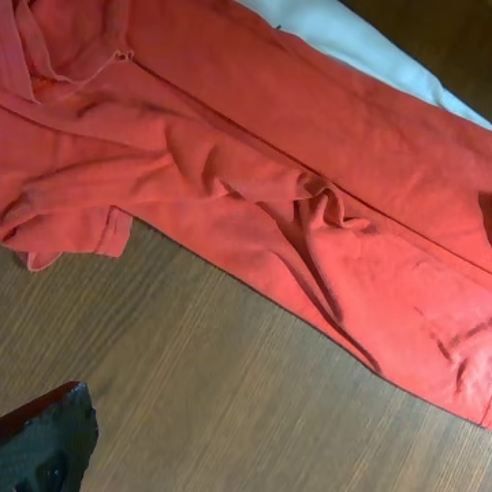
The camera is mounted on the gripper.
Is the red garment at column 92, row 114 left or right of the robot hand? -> left
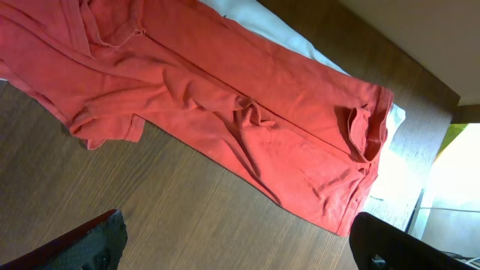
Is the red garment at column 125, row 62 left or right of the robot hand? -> left
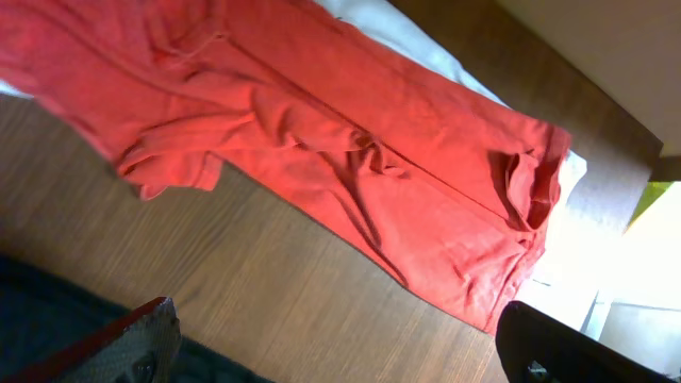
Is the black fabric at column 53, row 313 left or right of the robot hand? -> left
